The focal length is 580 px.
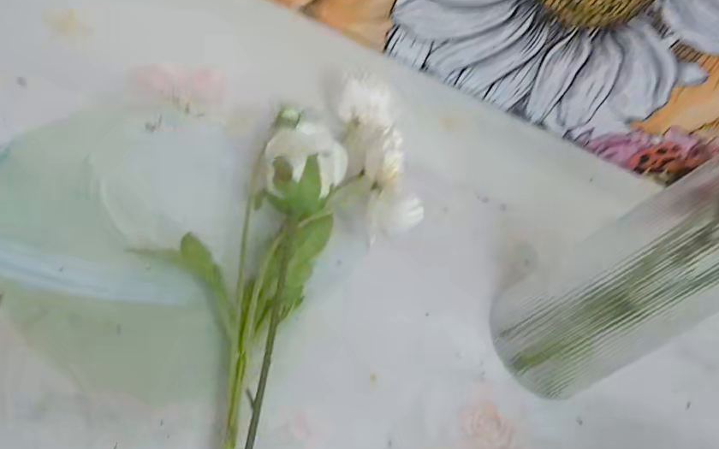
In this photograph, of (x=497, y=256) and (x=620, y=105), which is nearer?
(x=497, y=256)

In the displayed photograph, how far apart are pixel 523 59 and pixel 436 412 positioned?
0.37 m

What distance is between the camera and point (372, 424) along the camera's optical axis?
0.35m

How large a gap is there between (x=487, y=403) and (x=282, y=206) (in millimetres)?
189

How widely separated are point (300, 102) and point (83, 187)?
0.624 feet

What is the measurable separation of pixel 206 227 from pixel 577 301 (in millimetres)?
244

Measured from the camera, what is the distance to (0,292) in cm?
28.3

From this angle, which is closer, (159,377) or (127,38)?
(159,377)

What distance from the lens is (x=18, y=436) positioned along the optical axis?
0.834 ft

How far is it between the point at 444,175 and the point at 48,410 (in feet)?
1.15

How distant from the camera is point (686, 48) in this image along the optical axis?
58.6cm

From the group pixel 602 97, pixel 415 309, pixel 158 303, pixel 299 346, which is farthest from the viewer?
pixel 602 97

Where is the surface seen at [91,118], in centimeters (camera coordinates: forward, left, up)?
(36.5, 17.4, 6.3)

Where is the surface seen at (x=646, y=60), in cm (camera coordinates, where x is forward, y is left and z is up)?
(59.7, -28.0, 15.0)

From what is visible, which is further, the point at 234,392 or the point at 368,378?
the point at 368,378

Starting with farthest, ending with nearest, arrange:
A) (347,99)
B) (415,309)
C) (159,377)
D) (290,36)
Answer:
(290,36)
(347,99)
(415,309)
(159,377)

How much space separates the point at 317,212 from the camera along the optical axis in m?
0.36

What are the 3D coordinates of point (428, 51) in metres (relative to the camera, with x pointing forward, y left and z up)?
(0.596, -0.067, 0.161)

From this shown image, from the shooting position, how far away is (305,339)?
35.6 cm

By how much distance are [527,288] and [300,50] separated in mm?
266

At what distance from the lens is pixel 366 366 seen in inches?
14.47

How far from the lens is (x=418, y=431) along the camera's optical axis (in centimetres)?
36.0

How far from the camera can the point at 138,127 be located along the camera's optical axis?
1.242 ft
